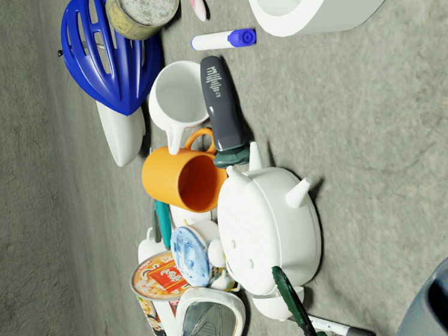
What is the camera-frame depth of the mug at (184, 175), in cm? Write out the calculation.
Edge pixels: (141, 172), (226, 172)
True size parallel to the image plane ≈ 11.3 cm
Size in the image = 226 − 141 = 85 px
Focal length ≈ 550 px
Depth = focal length × true size ÷ size in the image = 550 × 11.3 ÷ 85 = 73.1 cm
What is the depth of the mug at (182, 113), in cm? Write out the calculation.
Edge pixels: (164, 67), (179, 151)
True size parallel to the image plane ≈ 11.0 cm
Size in the image = √((179 − 164)² + (151 − 67)²) = 85 px
Depth = focal length × true size ÷ size in the image = 550 × 11.0 ÷ 85 = 71.2 cm
